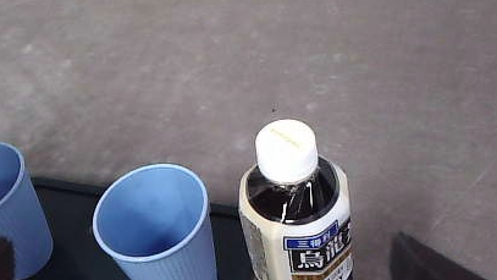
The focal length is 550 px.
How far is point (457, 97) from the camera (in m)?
0.550
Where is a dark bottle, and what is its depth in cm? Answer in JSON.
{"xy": [293, 201], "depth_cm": 28.4}
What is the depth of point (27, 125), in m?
0.642
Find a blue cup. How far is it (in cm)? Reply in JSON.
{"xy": [152, 219], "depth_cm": 44.2}
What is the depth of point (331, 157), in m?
0.527
